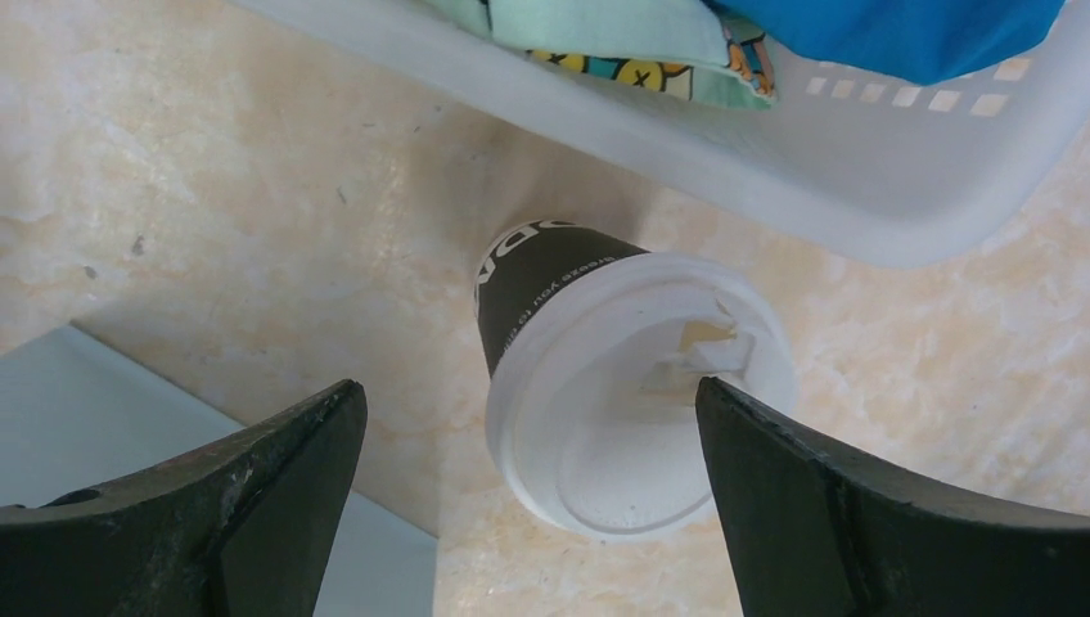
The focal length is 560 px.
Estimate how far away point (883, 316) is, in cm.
28.5
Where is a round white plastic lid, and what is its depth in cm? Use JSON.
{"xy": [663, 320], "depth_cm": 13.7}
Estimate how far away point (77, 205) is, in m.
0.23
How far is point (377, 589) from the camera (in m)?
0.26
